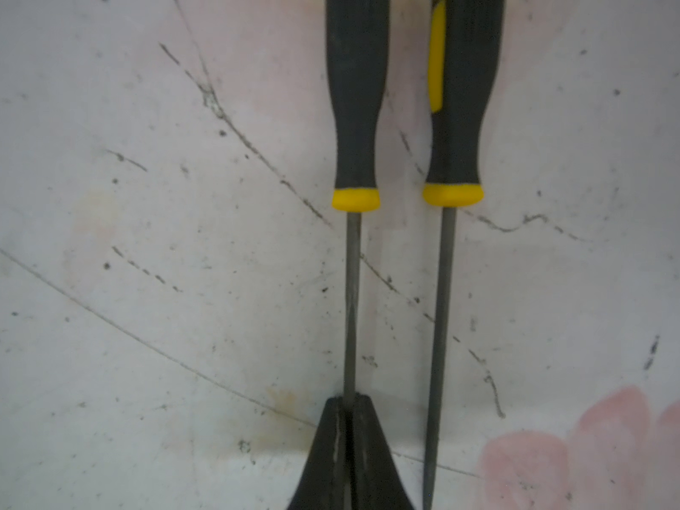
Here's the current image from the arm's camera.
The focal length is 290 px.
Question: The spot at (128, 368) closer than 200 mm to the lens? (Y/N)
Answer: Y.

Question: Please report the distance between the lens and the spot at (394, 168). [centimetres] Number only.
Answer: 8.5

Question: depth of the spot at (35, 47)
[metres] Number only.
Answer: 0.075

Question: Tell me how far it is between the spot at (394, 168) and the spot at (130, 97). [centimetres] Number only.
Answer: 7.6

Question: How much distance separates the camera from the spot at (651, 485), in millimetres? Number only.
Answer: 112

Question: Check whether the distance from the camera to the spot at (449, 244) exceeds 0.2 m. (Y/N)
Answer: N.

